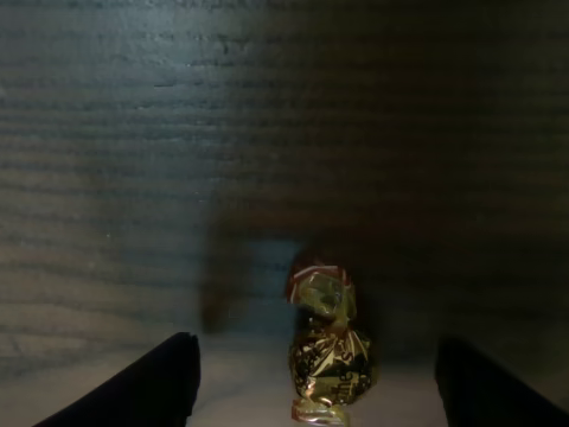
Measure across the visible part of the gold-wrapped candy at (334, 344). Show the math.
Real size ≈ 2.0 cm
Endpoints: (291, 347), (370, 342)
Apparent size = √((370 − 291)² + (347 − 342)²) = 79 px
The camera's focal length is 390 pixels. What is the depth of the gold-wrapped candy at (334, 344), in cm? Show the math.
Distance from the camera = focal length × real size / apparent size = 390 × 2.0 / 79 = 9.9 cm
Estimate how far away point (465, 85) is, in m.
0.075
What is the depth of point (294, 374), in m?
0.097
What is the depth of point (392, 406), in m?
0.113
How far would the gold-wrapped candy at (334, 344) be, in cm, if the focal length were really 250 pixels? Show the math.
Distance from the camera = focal length × real size / apparent size = 250 × 2.0 / 79 = 6.3 cm
